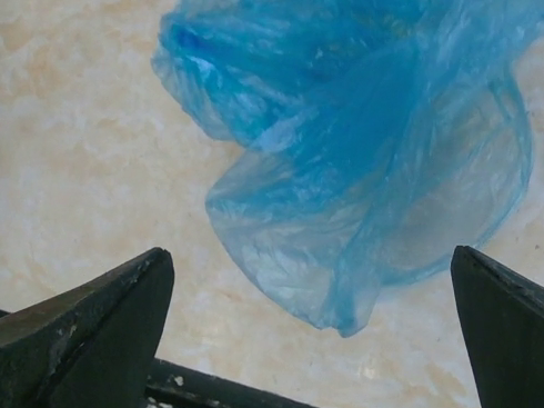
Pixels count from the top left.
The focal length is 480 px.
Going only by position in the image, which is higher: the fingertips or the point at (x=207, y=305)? The fingertips.
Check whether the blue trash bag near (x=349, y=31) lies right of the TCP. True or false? True.
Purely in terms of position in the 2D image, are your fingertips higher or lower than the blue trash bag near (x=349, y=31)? Lower.
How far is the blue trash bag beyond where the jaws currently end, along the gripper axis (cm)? 17.7
